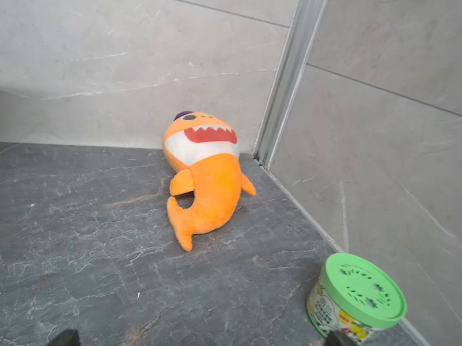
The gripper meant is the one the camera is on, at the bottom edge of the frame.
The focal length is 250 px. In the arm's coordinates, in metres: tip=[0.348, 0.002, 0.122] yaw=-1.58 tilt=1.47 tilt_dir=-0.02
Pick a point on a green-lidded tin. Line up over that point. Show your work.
Green-lidded tin: pixel (357, 295)
Spot straight below the gripper: below the picture
Error right in the picture ≈ 0.139 m
Error up in the picture ≈ 0.091 m
Picture right, in the arm's axes = (cos(yaw), sin(yaw)) = (cos(-1.58), sin(-1.58)) = (-0.009, -1.000)
Picture up, in the arm's axes = (-sin(yaw), cos(yaw)) = (1.000, -0.009)
Move = error right · picture right + error up · picture up = 0.139 · (-0.009, -1.000) + 0.091 · (1.000, -0.009) = (0.090, -0.140) m
Target = tip + move = (0.348, 0.002) + (0.090, -0.140) = (0.438, -0.138) m
Length of the move = √(0.090² + (-0.140)²) = 0.166 m
Lined up before the move (within 0.02 m)? 0.166 ≥ 0.02, so no
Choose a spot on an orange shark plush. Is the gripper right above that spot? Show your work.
Orange shark plush: pixel (206, 182)
Spot straight below the gripper: below the picture
Error right in the picture ≈ 0.004 m
Error up in the picture ≈ 0.233 m
Picture right, in the arm's axes = (cos(yaw), sin(yaw)) = (cos(-1.58), sin(-1.58)) = (-0.009, -1.000)
Picture up, in the arm's axes = (-sin(yaw), cos(yaw)) = (1.000, -0.009)
Move = error right · picture right + error up · picture up = 0.004 · (-0.009, -1.000) + 0.233 · (1.000, -0.009) = (0.233, -0.006) m
Target = tip + move = (0.348, 0.002) + (0.233, -0.006) = (0.581, -0.004) m
Length of the move = √(0.233² + (-0.006)²) = 0.233 m
Lined up (within 0.02 m)? 0.233 ≥ 0.02, so no
